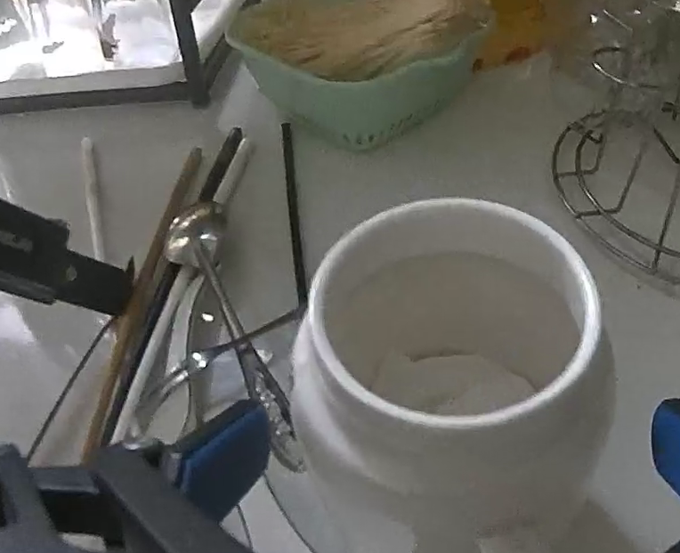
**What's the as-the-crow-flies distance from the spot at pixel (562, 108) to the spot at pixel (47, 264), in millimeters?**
322 mm

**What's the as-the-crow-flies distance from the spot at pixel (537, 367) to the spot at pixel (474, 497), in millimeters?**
40 mm

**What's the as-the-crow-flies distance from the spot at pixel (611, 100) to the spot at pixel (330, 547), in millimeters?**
325 mm

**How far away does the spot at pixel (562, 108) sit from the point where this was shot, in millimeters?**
392 mm

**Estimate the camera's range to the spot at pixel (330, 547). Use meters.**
0.220 m

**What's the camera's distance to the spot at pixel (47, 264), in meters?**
0.198 m

